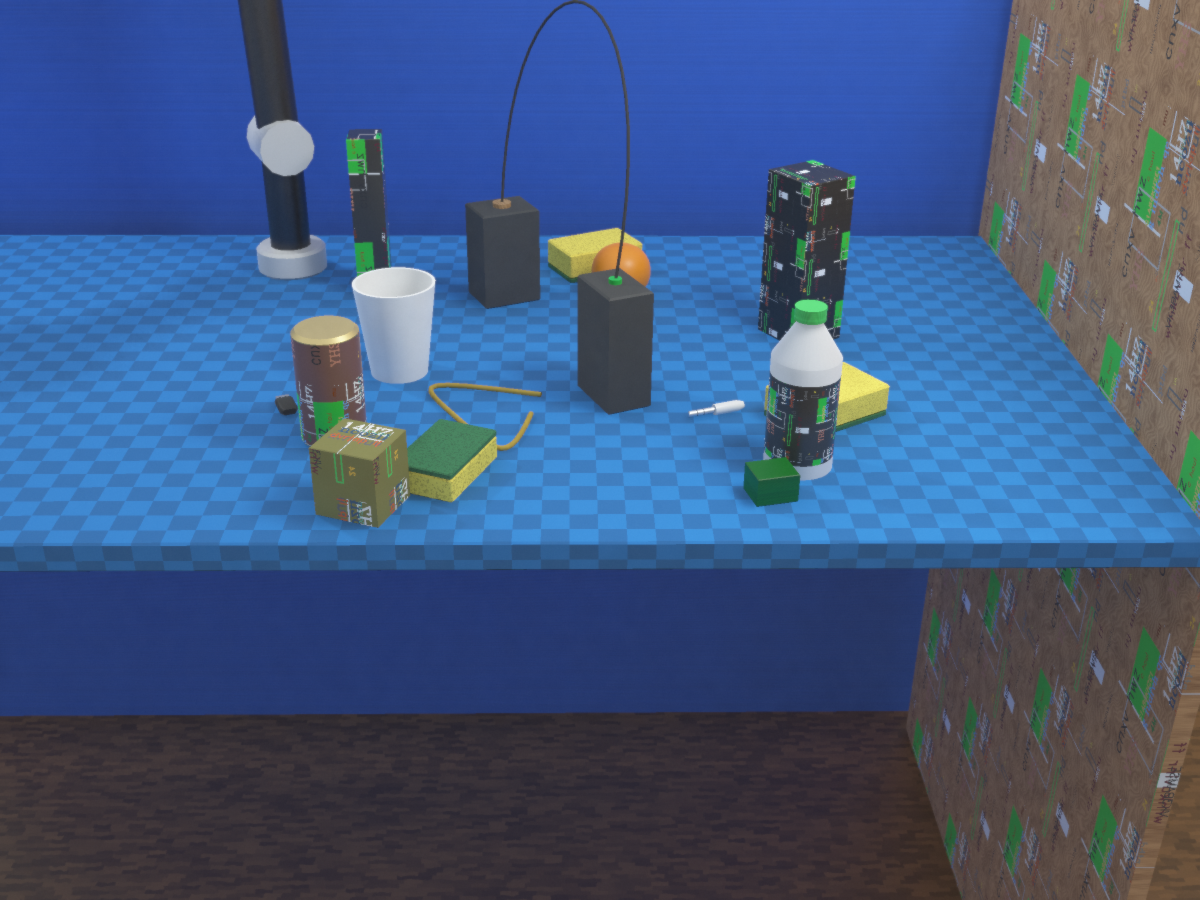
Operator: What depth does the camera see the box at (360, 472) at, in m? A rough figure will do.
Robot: 1.2 m.
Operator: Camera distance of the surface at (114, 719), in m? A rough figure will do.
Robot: 2.4 m.
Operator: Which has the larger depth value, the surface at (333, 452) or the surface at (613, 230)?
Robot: The surface at (613, 230).
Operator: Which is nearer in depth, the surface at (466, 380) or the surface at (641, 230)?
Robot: The surface at (466, 380).
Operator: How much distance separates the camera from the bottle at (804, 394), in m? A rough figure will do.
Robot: 1.3 m.
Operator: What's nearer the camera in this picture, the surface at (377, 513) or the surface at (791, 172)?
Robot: The surface at (377, 513).
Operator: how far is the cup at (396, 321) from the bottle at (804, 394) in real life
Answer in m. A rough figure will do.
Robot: 0.5 m.
